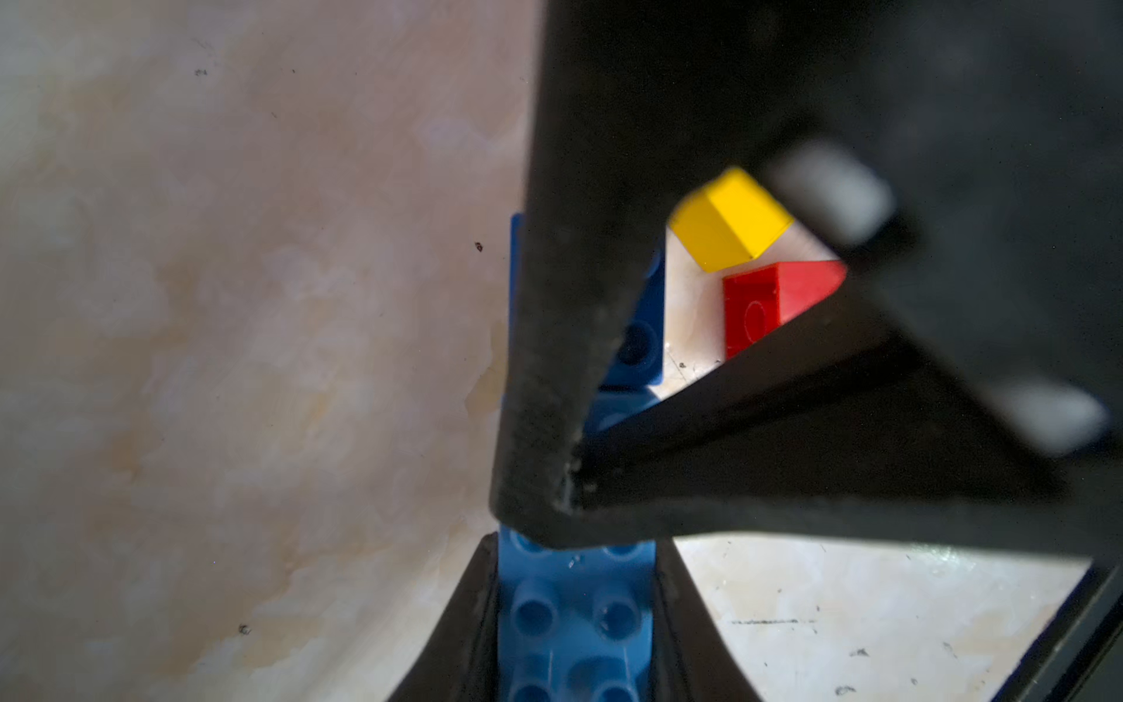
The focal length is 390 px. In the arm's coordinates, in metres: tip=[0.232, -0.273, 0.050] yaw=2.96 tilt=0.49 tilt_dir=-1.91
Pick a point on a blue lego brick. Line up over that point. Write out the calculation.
Blue lego brick: at (574, 613)
Where the gripper would land: (566, 558)
Gap right in the image: about -0.001 m
Gap up in the image: about 0.000 m
Image right, in the arm's axes = (cos(yaw), sin(yaw)) = (cos(2.96), sin(2.96)) = (-0.984, 0.181)
Image up, in the arm's axes = (-sin(yaw), cos(yaw)) = (-0.181, -0.984)
Move = gap right * image right + gap up * image up = -0.001 * (-0.984, 0.181) + 0.000 * (-0.181, -0.984) = (0.001, 0.000) m
New position = tip + move = (0.232, -0.273) + (0.001, 0.000) = (0.233, -0.273) m
Distance to move = sqrt(0.001^2 + 0.000^2) = 0.001 m
Already lined up (within 0.02 m)? 0.001 < 0.02, so yes
